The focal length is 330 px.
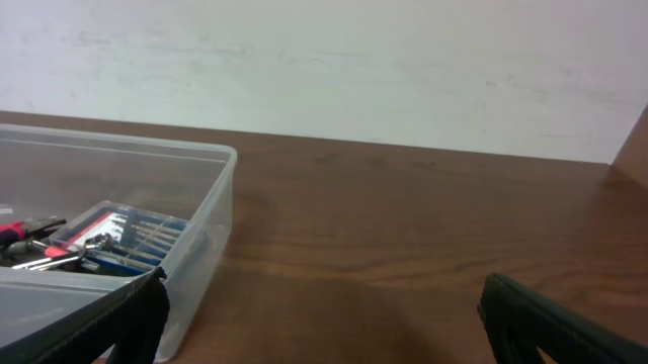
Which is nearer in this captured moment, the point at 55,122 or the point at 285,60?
the point at 285,60

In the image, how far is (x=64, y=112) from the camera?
614 millimetres

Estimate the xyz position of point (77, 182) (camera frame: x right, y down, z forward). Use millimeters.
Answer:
(-261, 2, 349)

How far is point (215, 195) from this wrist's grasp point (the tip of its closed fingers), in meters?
0.189

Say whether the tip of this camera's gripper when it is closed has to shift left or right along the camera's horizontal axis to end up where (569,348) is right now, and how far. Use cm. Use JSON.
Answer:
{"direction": "right", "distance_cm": 4.6}

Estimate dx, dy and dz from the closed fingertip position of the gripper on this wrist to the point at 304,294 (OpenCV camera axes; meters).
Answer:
(-0.015, 0.070, 0.206)

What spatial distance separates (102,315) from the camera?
0.071 meters

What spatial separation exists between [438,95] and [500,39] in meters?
0.121

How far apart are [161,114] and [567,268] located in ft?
2.147

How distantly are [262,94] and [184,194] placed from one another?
28.0cm

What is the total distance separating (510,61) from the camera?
529 millimetres

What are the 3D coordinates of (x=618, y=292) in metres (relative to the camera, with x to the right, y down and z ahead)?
(0.302, 0.114, 0.331)

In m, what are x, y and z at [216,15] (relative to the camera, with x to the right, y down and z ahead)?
(-0.165, -0.261, 0.515)

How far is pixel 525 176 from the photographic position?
541 mm

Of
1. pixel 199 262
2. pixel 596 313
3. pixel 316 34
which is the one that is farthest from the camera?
pixel 316 34

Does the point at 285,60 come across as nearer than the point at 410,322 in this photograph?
No

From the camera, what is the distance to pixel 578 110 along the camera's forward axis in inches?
22.19

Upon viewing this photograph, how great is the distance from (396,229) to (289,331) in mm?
185

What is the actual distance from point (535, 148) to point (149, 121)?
2.360ft

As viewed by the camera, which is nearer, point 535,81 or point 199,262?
point 199,262

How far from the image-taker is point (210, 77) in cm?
56.4

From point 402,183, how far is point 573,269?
0.226 meters

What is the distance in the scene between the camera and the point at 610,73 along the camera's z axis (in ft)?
1.743

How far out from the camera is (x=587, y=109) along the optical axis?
0.562 meters

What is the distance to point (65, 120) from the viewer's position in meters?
0.597

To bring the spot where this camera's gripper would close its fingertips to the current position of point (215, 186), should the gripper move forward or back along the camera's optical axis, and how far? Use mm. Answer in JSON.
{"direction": "forward", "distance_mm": 177}

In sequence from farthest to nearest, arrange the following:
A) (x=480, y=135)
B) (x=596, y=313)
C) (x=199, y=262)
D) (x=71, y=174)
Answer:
(x=480, y=135)
(x=71, y=174)
(x=596, y=313)
(x=199, y=262)
